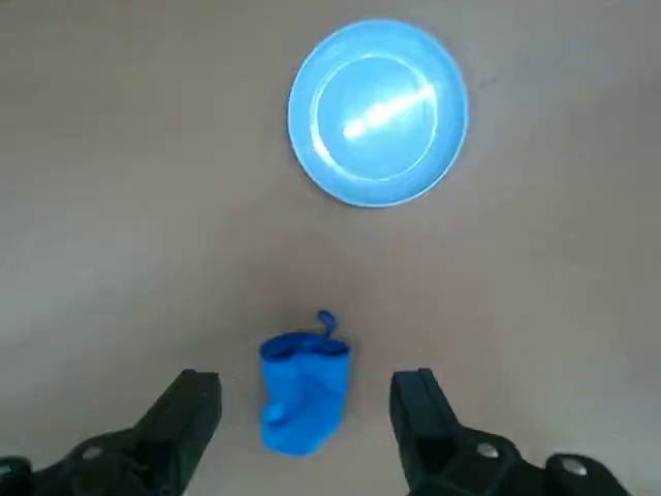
If you measured straight from the cloth at pixel (303, 391) to the plate at pixel (376, 113) with a ruler, what would you get? Report lengths in cm. Number only.
34.4
Do you know how wide the cloth at pixel (303, 391) is? Report lengths in cm. Number only.
10.6
From end to end, how long is the cloth at pixel (303, 391)? Report lengths in cm. Number only.
16.7
How far does the cloth at pixel (303, 391) lie from the point of view of this shot? Report lengths in cm. Number only.
49.6
Camera-to-plate at pixel (376, 113) range? Report lengths in cm. Number only.
45.2
